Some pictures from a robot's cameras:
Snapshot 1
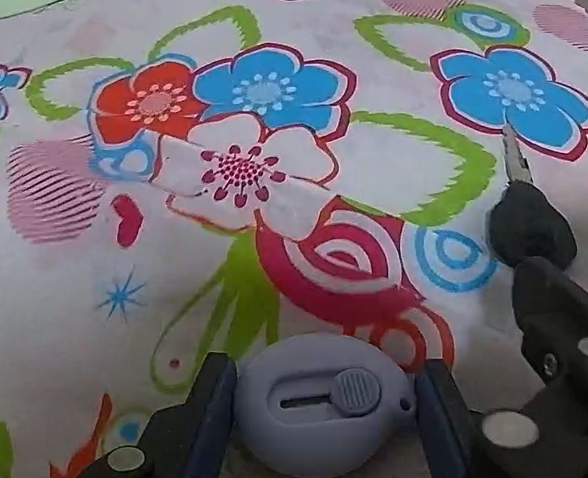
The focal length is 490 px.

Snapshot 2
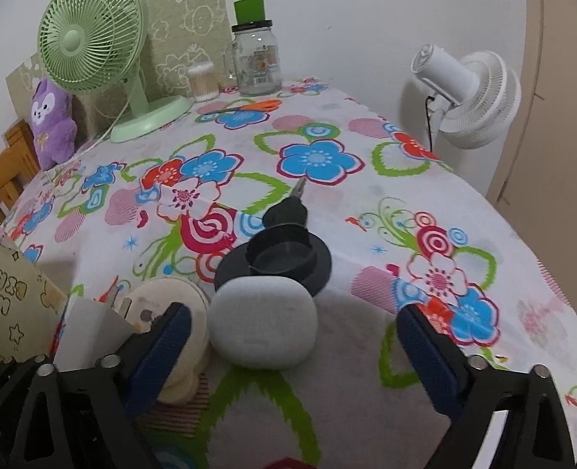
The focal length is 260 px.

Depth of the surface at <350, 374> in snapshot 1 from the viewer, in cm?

11.3

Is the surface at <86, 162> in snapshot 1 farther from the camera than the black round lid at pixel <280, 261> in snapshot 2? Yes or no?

yes

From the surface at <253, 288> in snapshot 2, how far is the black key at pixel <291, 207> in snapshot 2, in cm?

8.2

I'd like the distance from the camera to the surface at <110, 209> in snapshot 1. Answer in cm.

16.7

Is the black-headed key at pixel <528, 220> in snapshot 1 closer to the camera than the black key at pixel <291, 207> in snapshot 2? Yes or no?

yes

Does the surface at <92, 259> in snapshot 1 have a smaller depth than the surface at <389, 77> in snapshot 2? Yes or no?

yes

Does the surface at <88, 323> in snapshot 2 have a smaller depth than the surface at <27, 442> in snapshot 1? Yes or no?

yes

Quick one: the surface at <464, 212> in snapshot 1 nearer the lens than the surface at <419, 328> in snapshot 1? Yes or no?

no

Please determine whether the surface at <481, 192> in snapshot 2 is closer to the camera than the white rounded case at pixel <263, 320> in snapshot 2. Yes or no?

no

